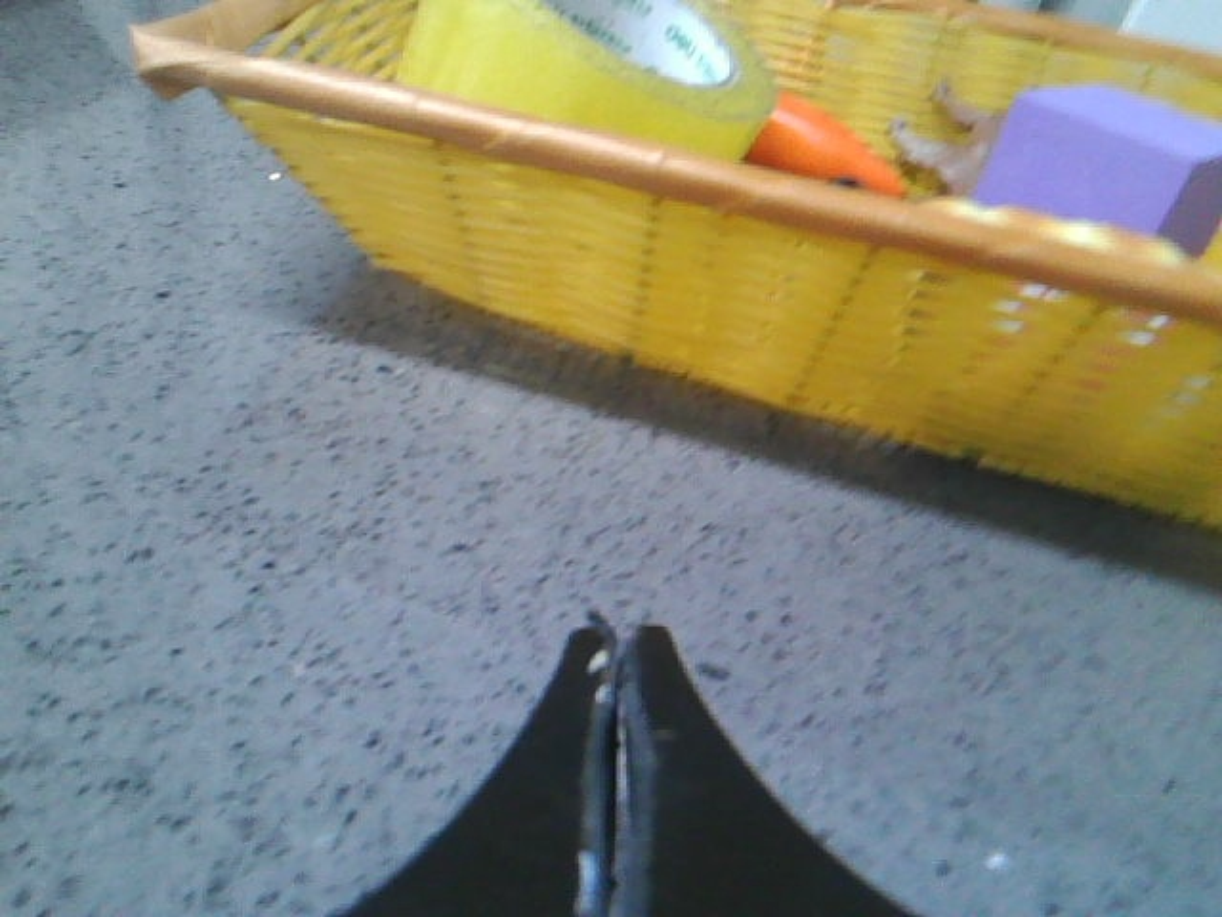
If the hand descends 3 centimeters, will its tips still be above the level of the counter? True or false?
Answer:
True
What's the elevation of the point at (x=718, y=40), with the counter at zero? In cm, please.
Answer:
6.0 centimeters
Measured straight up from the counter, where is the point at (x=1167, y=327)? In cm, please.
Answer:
6.7 centimeters
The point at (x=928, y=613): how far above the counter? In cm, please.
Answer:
0.0 centimeters
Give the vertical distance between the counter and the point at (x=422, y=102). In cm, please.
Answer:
6.8 centimeters
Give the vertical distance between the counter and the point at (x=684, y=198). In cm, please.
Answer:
6.5 centimeters
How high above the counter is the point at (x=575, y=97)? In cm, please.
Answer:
5.9 centimeters
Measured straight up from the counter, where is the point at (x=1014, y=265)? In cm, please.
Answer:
7.3 centimeters
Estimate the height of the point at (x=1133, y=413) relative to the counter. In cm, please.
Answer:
4.0 centimeters
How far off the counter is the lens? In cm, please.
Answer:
14.0 centimeters
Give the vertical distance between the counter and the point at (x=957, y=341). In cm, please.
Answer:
4.7 centimeters
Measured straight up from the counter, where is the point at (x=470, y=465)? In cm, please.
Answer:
0.0 centimeters
